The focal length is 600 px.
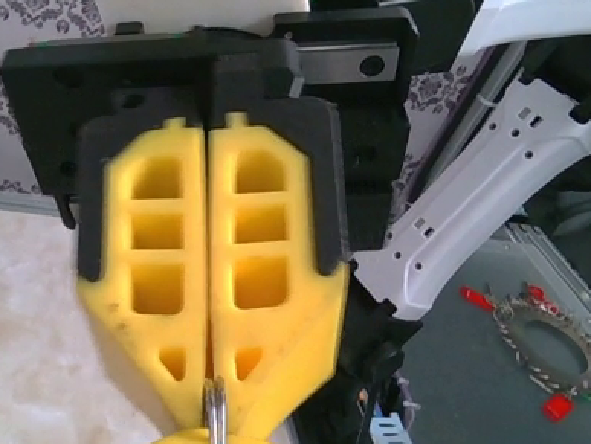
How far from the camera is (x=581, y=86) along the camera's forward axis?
423 millimetres

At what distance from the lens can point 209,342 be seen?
0.357ft

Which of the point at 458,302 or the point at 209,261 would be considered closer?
the point at 209,261

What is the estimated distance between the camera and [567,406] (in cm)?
71.8

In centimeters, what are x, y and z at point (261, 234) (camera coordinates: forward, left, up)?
(12.2, 0.7, -0.3)

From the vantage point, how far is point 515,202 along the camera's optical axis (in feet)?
1.485

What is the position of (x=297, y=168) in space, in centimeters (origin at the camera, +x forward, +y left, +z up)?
(12.3, 0.0, 1.1)

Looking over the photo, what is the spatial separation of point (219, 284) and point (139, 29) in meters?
0.073

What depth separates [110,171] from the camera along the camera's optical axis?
0.394ft

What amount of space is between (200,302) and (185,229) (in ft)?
0.050

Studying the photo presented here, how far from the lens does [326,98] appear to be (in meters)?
0.163

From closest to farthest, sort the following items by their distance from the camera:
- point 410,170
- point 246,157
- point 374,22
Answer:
point 246,157
point 374,22
point 410,170

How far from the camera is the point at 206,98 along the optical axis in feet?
0.457

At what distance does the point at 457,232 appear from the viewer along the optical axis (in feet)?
1.512

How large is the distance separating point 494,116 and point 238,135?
0.368 metres

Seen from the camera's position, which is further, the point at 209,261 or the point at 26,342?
the point at 26,342

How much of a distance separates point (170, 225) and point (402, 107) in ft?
0.259

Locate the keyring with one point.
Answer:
(216, 412)
